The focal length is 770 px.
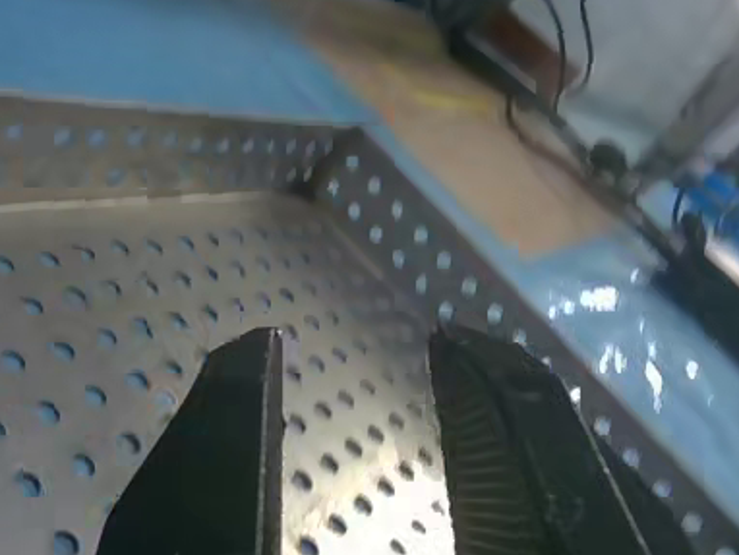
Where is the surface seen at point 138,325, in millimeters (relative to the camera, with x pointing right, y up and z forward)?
(-69, -15, 219)

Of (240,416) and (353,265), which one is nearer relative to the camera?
(240,416)

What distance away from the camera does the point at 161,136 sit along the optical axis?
0.772 feet

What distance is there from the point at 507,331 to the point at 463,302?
0.071 ft

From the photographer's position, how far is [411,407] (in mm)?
298

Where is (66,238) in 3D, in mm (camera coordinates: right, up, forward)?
(-92, 12, 222)

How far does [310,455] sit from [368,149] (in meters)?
0.15

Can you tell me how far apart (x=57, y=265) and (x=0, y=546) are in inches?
3.60

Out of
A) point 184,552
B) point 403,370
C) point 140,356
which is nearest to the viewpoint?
point 184,552

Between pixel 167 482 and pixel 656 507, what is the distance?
1.74 inches

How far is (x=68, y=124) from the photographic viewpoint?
200 millimetres

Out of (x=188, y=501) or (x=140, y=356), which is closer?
(x=188, y=501)

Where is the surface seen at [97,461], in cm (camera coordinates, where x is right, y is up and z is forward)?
(-6.5, -4.5, 17.5)

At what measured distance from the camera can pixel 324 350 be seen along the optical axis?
283 millimetres

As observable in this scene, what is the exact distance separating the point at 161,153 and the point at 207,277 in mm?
47

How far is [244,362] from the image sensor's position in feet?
0.29

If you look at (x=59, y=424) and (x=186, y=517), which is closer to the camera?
(x=186, y=517)

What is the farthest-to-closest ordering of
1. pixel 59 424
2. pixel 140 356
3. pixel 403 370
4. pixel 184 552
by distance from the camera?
1. pixel 403 370
2. pixel 140 356
3. pixel 59 424
4. pixel 184 552

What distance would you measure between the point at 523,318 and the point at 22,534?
0.707 feet

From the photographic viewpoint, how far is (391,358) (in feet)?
1.03

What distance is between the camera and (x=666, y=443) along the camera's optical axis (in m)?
0.29

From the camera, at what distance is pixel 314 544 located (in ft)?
0.68

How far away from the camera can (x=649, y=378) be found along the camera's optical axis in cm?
53.5
